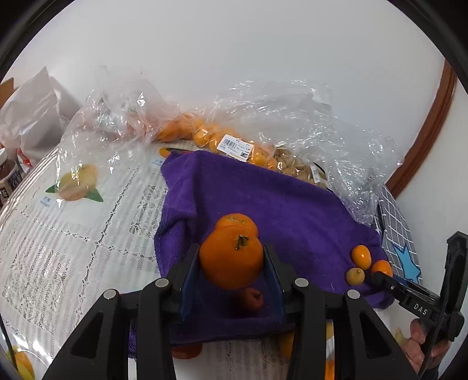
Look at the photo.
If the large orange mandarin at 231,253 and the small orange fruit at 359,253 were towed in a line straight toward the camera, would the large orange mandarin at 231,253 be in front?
yes
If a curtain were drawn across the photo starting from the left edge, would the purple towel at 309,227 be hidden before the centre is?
no
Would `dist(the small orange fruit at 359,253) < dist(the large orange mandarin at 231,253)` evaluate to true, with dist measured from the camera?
no
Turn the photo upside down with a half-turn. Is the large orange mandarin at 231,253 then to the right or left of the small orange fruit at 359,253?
right
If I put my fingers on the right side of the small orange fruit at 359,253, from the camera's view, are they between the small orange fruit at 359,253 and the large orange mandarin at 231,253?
no
